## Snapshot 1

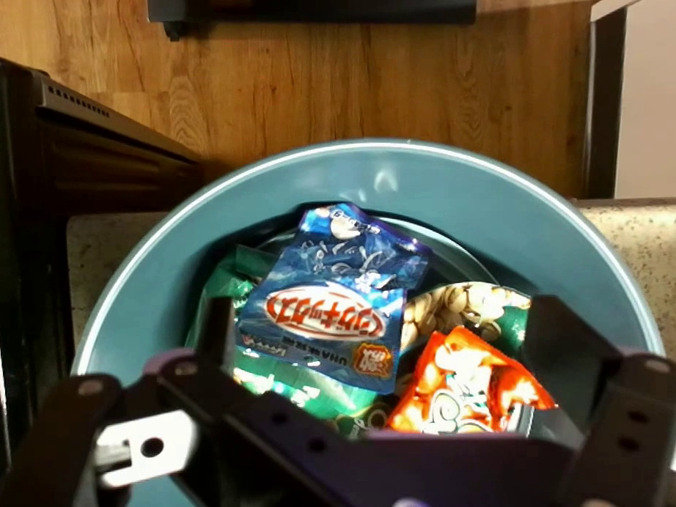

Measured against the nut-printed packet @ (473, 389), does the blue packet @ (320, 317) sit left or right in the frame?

left

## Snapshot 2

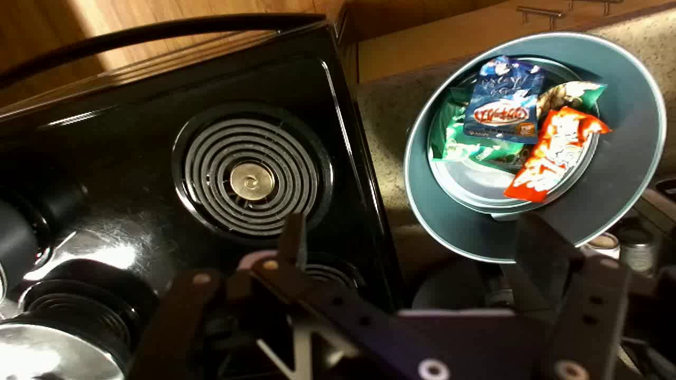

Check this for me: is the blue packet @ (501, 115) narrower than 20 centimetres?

yes

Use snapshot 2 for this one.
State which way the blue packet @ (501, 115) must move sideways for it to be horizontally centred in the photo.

left

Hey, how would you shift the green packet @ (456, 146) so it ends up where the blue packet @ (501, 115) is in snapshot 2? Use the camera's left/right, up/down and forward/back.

4.4 centimetres to the right; 3.5 centimetres up; 3.3 centimetres back

